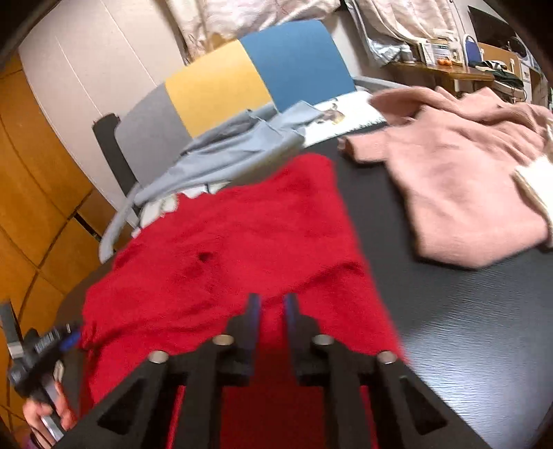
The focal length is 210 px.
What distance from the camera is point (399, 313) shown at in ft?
0.457

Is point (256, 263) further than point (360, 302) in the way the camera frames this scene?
Yes

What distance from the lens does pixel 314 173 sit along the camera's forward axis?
0.233m

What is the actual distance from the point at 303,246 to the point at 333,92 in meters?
0.860

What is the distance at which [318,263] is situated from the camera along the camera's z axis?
171 millimetres

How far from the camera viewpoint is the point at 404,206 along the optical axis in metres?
0.197

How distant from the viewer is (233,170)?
0.642 metres

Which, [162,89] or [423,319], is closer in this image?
[423,319]

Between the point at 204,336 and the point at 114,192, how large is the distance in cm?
149.4

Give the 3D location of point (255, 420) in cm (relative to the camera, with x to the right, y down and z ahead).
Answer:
(-1.1, 12.5, 11.1)

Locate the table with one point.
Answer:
(467, 328)

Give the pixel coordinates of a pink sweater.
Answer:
(460,180)

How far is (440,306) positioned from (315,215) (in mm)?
144

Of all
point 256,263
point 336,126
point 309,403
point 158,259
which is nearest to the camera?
point 309,403

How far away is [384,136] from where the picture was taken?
261mm

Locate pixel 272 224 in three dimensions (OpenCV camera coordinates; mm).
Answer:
(1, -18, 221)

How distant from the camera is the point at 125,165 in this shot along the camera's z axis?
906 millimetres

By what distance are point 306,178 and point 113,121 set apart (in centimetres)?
119.1

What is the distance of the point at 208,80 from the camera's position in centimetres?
67.2
